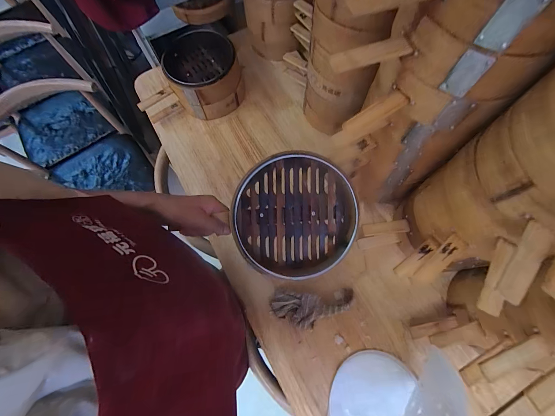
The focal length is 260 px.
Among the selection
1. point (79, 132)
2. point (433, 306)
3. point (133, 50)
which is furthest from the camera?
point (133, 50)

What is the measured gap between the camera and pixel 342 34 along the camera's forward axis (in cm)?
47.4

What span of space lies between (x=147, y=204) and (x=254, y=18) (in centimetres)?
63.7

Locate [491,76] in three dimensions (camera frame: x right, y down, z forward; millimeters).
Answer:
(238, -146, 288)

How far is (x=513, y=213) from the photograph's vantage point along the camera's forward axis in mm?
315

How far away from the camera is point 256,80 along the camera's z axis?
2.819 ft

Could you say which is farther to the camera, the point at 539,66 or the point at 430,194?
the point at 430,194

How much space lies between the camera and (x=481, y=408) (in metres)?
0.511

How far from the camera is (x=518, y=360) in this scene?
37.7 centimetres

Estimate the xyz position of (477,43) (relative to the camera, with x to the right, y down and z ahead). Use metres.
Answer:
(0.205, -0.169, 0.266)

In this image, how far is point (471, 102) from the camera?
32.3cm

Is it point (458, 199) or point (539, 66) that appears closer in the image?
point (539, 66)

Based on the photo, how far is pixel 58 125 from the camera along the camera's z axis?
1.131 m

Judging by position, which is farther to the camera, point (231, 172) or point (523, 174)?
point (231, 172)

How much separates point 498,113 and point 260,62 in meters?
0.684

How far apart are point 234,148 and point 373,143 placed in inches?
15.10

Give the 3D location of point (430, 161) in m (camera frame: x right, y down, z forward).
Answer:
(0.271, -0.082, 0.459)

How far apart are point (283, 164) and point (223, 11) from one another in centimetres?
66.5

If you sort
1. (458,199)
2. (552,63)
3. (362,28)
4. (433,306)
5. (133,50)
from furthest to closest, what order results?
(133,50) > (433,306) > (362,28) > (458,199) > (552,63)

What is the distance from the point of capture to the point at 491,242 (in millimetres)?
376

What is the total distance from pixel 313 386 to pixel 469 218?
1.412 ft

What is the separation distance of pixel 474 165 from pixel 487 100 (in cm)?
8.2

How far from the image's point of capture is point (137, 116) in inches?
51.83
